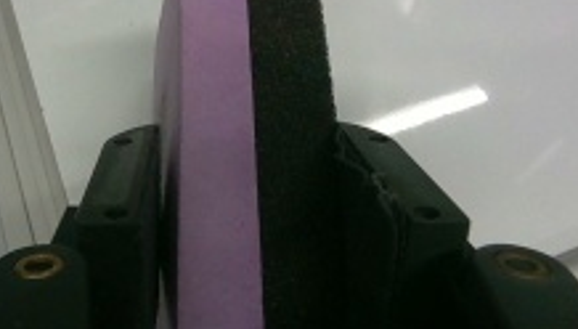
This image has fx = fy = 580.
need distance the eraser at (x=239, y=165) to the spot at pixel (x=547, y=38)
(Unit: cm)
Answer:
12.9 cm
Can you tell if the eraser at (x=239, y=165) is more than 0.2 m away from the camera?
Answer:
No
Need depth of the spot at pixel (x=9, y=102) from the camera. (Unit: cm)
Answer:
15.0 cm
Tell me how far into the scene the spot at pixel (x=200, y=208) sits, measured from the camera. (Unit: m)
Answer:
0.084 m
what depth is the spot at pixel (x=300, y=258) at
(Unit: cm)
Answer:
8.5 cm
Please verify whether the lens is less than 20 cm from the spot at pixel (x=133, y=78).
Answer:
Yes
